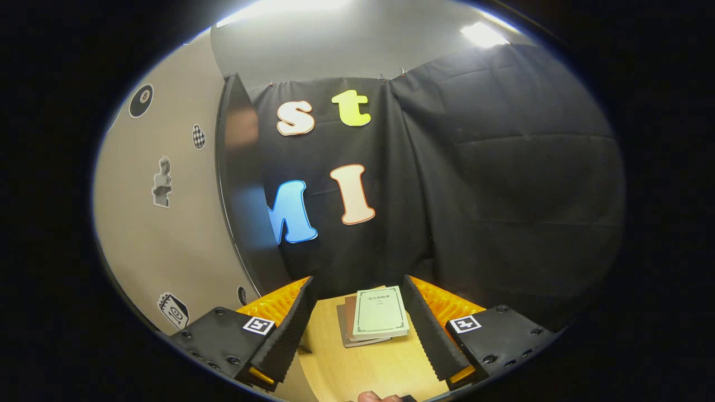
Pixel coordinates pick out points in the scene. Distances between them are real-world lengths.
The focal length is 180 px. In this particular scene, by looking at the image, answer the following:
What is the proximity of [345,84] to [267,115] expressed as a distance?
0.525 m

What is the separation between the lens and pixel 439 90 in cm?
65.6

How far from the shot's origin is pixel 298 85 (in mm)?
755

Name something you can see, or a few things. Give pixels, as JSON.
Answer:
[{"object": "wooden table", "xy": [357, 368]}, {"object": "cabinet door", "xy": [156, 224]}]

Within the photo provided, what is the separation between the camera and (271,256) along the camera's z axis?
470 mm

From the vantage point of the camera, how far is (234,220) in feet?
0.893

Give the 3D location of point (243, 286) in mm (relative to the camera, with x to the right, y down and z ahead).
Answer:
(-218, 174, 249)

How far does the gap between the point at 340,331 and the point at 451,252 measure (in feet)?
2.100

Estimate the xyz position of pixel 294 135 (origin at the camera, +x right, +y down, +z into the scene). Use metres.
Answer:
(-0.311, -0.385, 0.760)

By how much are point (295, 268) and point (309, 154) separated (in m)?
0.636

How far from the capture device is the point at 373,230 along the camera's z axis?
2.941 feet

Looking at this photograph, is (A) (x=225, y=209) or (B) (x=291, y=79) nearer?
(A) (x=225, y=209)

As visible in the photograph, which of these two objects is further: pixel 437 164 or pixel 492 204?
pixel 437 164

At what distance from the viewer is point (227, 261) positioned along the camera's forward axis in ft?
0.750

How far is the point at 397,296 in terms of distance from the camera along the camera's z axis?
549 millimetres

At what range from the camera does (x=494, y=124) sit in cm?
50.3

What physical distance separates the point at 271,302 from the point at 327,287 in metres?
0.849

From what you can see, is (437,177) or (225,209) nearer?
(225,209)
